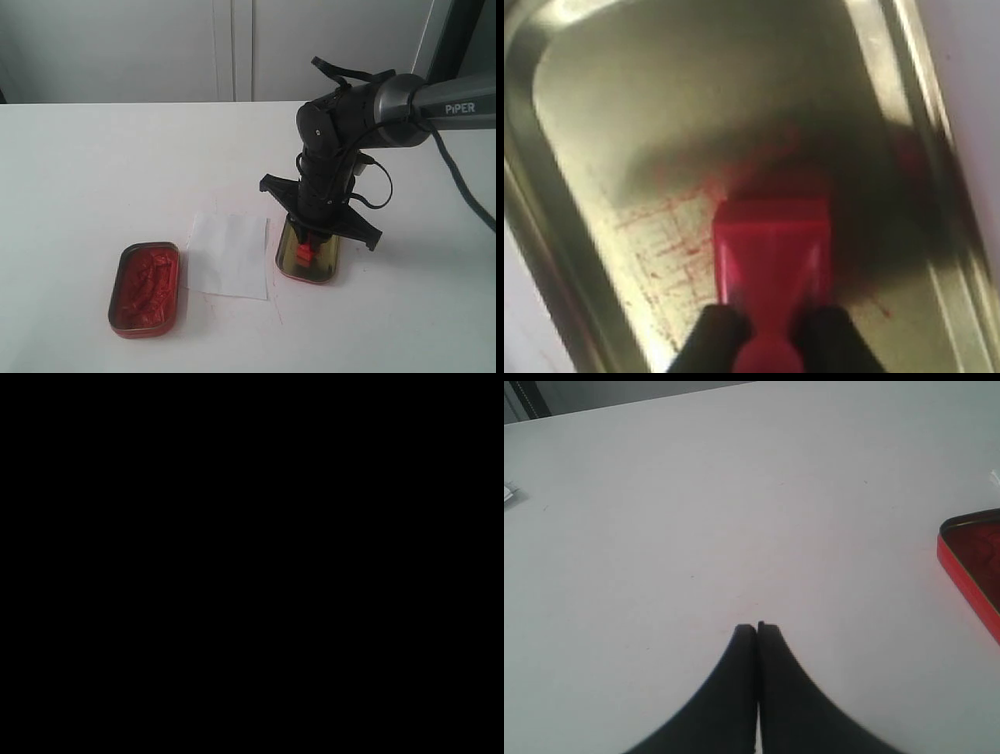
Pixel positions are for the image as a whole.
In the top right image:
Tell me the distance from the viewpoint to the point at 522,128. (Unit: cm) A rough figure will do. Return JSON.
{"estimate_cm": 14}

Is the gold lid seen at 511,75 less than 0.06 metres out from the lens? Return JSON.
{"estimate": false}

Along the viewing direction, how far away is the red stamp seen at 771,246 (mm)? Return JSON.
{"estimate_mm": 115}

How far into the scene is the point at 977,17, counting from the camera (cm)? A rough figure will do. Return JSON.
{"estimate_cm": 12}

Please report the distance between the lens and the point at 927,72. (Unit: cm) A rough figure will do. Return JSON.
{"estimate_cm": 13}

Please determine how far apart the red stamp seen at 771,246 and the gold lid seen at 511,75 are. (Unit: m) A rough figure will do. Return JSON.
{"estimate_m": 0.06}

